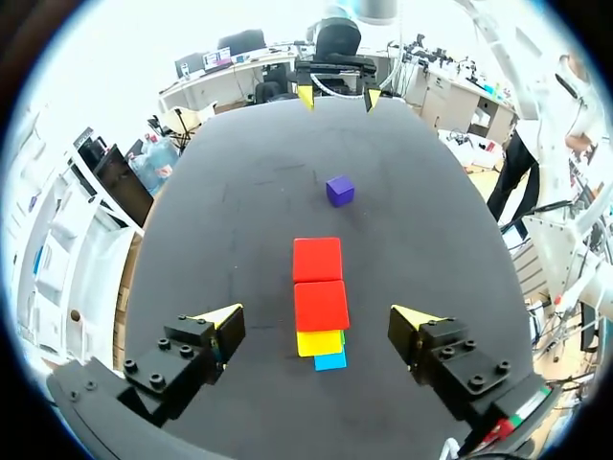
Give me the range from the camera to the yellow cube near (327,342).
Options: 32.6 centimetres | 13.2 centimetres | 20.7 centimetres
13.2 centimetres
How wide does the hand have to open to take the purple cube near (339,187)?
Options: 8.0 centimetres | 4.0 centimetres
4.0 centimetres
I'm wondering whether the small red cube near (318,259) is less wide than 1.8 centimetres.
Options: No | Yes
No
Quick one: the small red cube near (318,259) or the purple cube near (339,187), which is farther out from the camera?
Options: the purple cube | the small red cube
the purple cube
